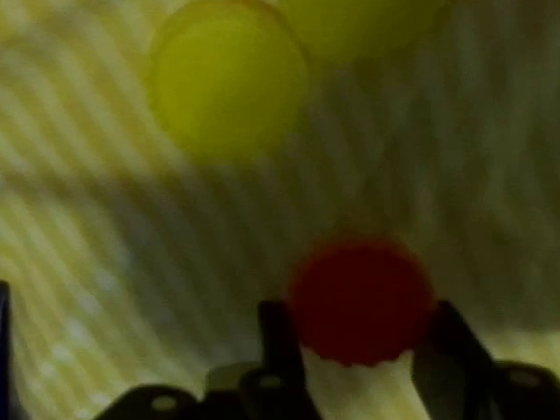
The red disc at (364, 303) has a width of 2.9 centimeters.
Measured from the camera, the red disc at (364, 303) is 15.0 centimeters away.
